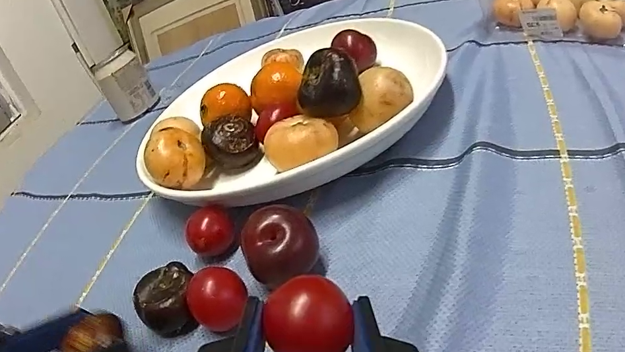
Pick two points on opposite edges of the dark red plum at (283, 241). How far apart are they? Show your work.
True span ~ 3.7 cm
Opposite edges: (244, 259), (314, 227)
Span in the image = sqrt((314 - 244)**2 + (259 - 227)**2) = 77 px
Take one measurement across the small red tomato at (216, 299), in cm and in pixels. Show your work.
True span ~ 3.1 cm
Opposite edges: (203, 326), (231, 270)
Span in the image = sqrt((231 - 203)**2 + (326 - 270)**2) = 63 px
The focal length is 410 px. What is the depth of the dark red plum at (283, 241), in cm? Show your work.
Distance = focal length * true span / span in the image = 410 * 3.7 / 77 = 19.7 cm
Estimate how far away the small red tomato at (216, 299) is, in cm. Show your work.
Distance = focal length * true span / span in the image = 410 * 3.1 / 63 = 20.2 cm
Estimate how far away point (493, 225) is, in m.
0.186
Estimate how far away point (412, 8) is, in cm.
44.9
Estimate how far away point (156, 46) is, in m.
1.464
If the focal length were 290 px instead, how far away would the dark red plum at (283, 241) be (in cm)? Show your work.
Distance = focal length * true span / span in the image = 290 * 3.7 / 77 = 13.9 cm
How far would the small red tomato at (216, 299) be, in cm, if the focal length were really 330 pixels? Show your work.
Distance = focal length * true span / span in the image = 330 * 3.1 / 63 = 16.2 cm
